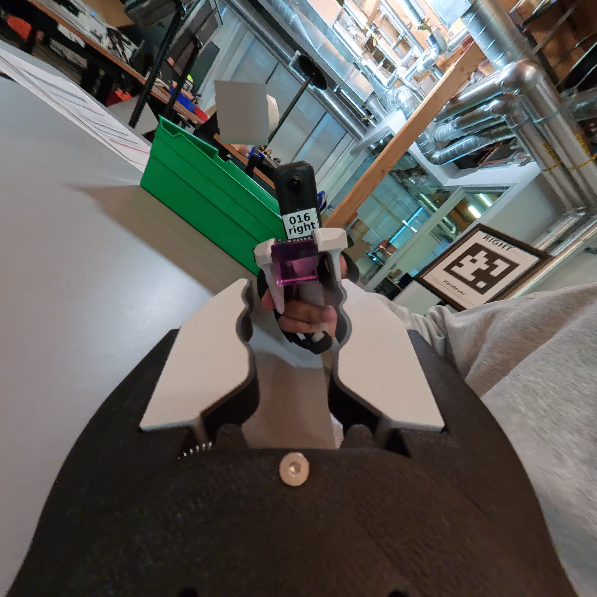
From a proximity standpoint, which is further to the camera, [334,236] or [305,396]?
[305,396]

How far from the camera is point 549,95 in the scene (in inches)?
72.31

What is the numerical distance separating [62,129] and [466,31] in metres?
3.30

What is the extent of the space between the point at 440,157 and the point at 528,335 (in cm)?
420.9

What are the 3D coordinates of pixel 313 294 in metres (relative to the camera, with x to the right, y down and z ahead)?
(0.015, -0.004, 0.250)

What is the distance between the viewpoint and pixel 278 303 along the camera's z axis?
8.02 inches

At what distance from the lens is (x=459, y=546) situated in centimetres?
4.1

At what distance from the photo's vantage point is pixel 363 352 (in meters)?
0.08

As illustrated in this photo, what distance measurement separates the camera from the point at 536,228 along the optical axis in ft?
8.88

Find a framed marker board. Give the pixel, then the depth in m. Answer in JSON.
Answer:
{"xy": [474, 268], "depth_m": 0.843}

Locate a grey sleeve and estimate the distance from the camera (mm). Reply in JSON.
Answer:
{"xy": [516, 371], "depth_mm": 266}

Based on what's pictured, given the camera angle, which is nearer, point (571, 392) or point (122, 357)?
point (122, 357)

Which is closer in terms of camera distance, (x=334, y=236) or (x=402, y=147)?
(x=334, y=236)

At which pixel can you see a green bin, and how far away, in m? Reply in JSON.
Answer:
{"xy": [206, 200], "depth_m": 0.380}

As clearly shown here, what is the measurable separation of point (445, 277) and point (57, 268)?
0.97 metres

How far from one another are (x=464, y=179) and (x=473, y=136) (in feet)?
2.53

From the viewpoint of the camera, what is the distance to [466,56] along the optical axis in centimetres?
231.4

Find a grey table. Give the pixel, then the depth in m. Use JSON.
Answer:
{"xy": [64, 290], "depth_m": 0.169}

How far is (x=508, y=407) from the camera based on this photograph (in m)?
0.25

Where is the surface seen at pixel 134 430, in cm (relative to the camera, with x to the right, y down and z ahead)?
(-4.0, 3.2, 6.0)

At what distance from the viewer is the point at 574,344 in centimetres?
24.9
